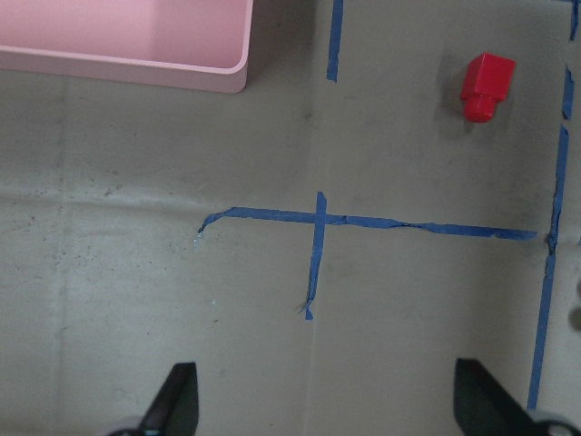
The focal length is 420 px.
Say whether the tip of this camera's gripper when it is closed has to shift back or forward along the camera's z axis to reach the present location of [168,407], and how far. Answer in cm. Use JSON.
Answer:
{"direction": "back", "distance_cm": 4.4}

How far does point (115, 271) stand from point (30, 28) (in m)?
0.243

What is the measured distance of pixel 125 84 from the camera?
0.402 metres

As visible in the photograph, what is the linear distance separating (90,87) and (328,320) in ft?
1.059

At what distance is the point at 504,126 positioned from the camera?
41.9cm

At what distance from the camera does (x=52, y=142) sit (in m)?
0.404

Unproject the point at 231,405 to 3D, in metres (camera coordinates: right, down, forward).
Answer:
(-0.062, 0.190, 0.427)

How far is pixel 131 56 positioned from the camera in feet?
1.313

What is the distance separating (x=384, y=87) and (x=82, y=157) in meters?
0.300

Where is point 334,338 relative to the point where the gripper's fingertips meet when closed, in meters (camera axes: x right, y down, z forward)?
(0.031, 0.064, 0.266)

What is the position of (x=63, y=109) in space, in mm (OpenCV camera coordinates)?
(-219, -104, 402)

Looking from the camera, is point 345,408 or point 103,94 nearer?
point 103,94

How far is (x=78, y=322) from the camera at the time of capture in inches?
16.35

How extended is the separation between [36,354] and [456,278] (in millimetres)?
425

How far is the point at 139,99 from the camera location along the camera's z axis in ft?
1.325

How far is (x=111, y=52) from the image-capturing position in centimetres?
39.9

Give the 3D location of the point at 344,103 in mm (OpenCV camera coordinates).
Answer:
(51, -112, 411)

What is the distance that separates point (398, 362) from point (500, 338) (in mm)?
108

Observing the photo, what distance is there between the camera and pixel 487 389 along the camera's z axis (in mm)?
122

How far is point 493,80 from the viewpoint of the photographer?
1.254 ft

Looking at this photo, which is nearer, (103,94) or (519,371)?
(103,94)

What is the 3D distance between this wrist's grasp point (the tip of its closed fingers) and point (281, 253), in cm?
26.1

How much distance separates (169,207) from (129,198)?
0.039 meters

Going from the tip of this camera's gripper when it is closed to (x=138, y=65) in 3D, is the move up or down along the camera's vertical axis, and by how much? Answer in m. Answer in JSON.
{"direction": "up", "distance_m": 0.171}
